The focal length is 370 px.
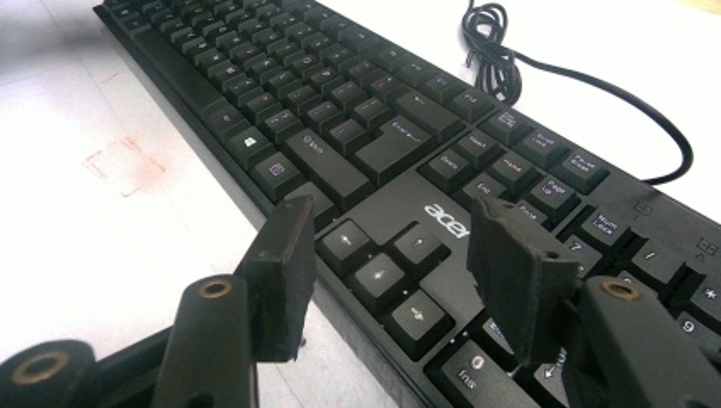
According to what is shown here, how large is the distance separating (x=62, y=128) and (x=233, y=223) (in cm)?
13.7

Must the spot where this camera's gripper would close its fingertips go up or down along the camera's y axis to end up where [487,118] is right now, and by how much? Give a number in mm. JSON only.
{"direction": "up", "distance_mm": 48}

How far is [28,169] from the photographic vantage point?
0.20 m

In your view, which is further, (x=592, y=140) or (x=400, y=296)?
(x=592, y=140)

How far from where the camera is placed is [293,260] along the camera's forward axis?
75 mm

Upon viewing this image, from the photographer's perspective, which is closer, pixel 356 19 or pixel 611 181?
pixel 611 181

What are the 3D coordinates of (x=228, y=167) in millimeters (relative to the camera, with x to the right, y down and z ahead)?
(-61, -17, 173)

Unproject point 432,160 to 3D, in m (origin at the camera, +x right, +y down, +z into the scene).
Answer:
(0.032, -0.018, 0.160)

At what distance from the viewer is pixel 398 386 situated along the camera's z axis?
0.12 meters

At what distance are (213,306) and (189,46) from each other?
0.22 metres

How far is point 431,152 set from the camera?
17.0cm

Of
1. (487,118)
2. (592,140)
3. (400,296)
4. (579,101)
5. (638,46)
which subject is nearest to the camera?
(400,296)

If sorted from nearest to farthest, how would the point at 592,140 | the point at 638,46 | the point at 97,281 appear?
1. the point at 97,281
2. the point at 592,140
3. the point at 638,46

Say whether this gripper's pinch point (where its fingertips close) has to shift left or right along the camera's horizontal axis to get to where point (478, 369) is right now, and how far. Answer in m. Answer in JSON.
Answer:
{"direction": "right", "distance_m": 0.027}

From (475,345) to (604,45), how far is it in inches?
9.90

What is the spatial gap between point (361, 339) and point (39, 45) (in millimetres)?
331

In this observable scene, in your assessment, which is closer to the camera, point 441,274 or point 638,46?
point 441,274

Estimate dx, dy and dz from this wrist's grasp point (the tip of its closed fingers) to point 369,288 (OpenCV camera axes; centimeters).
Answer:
(-0.5, 2.3, 1.4)

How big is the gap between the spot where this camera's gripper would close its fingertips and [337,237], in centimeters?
3.3

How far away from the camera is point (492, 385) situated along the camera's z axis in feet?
0.35

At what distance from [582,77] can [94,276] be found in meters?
0.22

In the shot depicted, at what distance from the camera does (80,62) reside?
0.26 m

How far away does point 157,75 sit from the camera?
0.22 meters

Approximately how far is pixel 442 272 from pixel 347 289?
3.5 cm

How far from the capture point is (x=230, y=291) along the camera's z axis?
0.07 m

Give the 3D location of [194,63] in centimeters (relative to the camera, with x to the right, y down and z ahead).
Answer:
(-10.1, -8.5, 22.5)

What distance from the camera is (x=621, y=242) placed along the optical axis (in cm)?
13.4
